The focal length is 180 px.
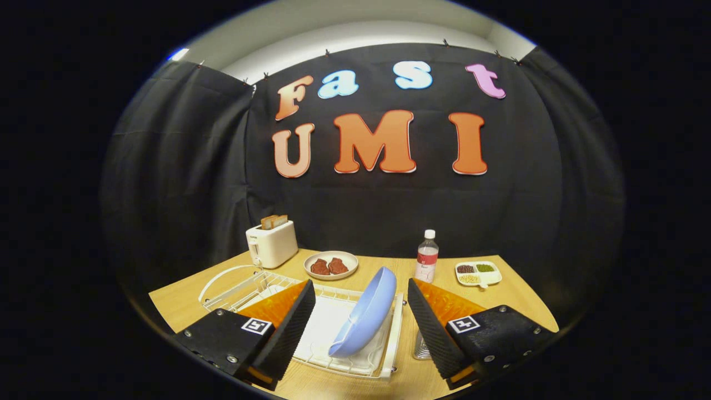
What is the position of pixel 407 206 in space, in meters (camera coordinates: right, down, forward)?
(0.184, -0.001, 0.712)

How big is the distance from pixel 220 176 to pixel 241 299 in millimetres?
843

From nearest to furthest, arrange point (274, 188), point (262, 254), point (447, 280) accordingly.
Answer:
point (447, 280), point (262, 254), point (274, 188)

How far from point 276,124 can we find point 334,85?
0.40 metres

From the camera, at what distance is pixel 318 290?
0.45 metres

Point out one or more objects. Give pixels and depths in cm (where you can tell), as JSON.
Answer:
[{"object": "white wire dish rack", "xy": [389, 339]}, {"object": "metal mesh basket", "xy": [421, 347]}, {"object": "white toaster", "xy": [272, 244], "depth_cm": 57.1}, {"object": "clear bottle", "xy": [426, 258]}]

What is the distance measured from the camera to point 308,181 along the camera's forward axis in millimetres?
843

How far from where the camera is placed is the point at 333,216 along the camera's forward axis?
826 mm

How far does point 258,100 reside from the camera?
0.86 m

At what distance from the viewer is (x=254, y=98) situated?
0.87 m

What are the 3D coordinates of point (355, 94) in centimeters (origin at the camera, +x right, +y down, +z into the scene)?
(-2.8, -60.6, 69.6)

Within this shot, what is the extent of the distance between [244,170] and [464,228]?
1243 millimetres

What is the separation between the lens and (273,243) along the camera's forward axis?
22.60 inches

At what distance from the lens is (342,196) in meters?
0.79

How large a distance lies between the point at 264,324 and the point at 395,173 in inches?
27.86

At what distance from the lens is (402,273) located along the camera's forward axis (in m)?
0.55

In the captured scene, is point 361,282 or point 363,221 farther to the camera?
point 363,221

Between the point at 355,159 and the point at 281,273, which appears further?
the point at 355,159
